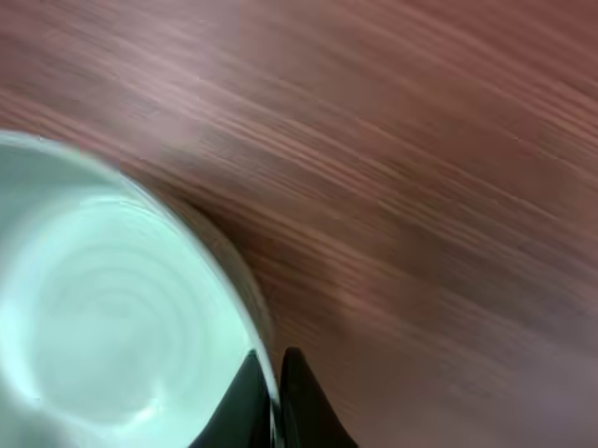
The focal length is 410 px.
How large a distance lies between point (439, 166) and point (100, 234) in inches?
4.09

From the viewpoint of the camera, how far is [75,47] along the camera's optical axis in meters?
0.12

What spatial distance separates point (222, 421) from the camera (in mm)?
61

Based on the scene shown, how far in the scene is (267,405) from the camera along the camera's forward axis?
0.237ft

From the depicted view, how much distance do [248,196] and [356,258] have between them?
0.129 ft

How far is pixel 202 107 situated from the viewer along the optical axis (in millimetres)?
122

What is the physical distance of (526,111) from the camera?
0.398 feet

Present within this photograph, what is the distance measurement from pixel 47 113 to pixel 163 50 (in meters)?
0.04

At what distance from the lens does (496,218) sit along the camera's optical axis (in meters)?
0.13

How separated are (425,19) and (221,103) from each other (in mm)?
64

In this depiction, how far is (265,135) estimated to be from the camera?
123mm

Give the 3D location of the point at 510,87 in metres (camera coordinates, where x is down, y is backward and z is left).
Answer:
(-0.040, -0.120, -0.062)

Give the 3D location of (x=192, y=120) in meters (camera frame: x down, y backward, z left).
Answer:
(-0.032, -0.123, 0.033)

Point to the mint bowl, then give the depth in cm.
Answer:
(67, 299), 12.0 cm

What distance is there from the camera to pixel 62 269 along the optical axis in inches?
4.68
